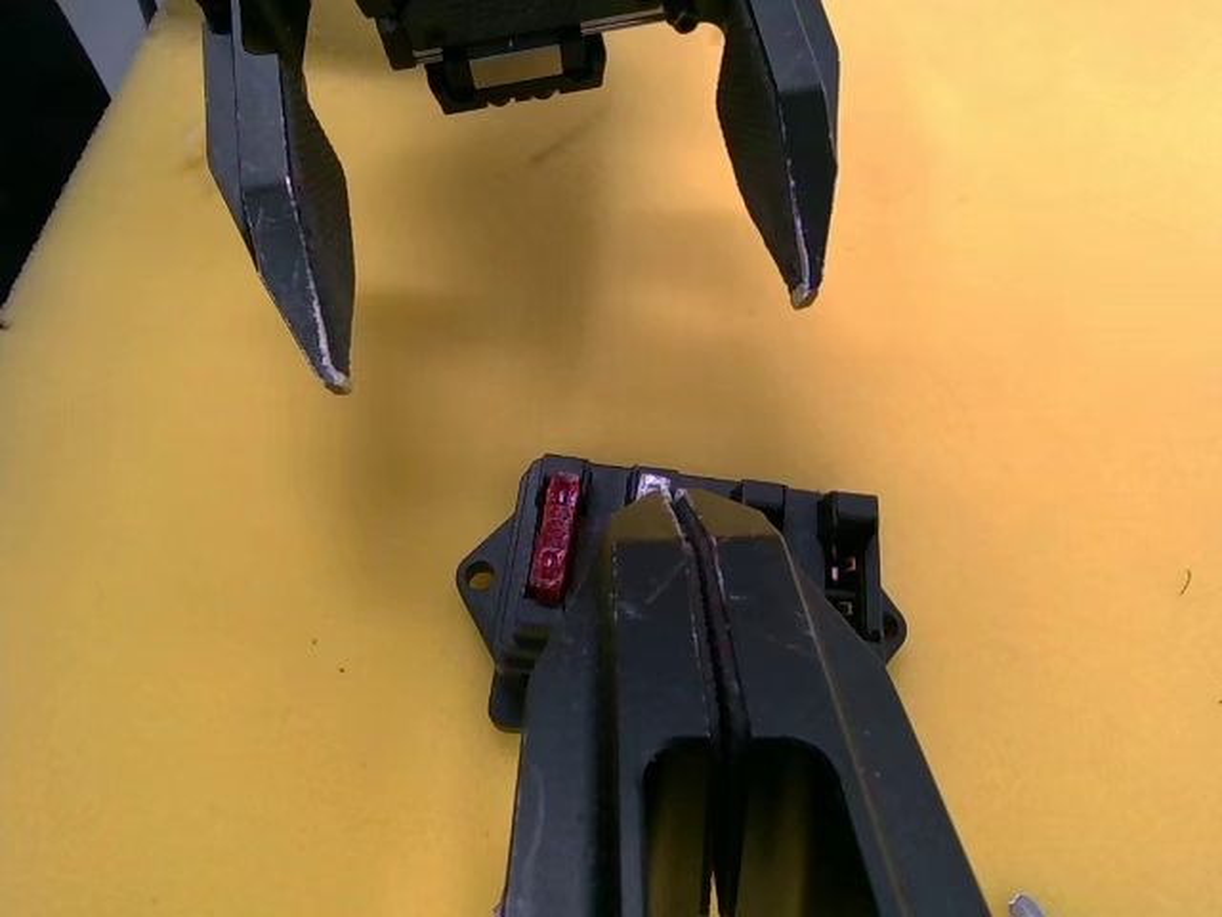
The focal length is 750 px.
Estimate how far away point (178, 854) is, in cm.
11.8
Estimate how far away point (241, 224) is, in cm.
11.8
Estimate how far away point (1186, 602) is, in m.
0.146
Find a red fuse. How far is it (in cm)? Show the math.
Location: (548, 562)
Edge pixels: (543, 601), (564, 475)
Apparent span = sqrt((564 - 543)**2 + (601 - 475)**2) = 128 px
Actual span ~ 2.3 cm
Distance from the camera = focal length * actual span / apparent span = 750 * 2.3 / 128 = 13.5 cm
